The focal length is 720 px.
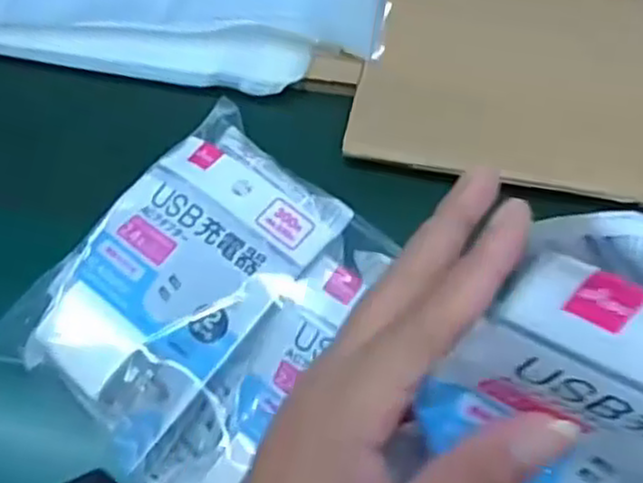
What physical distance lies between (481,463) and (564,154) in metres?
0.333

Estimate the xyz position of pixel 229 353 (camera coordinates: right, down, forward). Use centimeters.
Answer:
(-3.9, 4.7, 32.7)

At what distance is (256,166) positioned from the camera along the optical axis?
362mm

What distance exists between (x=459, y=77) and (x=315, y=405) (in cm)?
34.2

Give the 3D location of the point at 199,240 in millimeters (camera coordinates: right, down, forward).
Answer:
(-56, -2, 340)

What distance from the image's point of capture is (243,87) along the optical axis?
43.5cm

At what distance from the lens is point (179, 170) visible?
36.0 cm

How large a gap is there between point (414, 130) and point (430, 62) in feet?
0.163

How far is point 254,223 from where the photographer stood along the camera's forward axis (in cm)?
34.1

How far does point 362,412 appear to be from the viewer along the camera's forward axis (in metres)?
0.199

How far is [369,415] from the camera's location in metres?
0.200

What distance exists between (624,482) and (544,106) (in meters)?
0.329

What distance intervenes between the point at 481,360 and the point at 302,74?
0.285m

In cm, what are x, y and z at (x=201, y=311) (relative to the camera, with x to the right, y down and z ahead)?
(-5.2, 2.9, 32.6)

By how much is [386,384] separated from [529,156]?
1.088ft

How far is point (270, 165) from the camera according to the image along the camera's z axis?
367 mm

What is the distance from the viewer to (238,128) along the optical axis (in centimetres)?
40.5

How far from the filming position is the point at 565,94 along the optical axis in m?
0.488
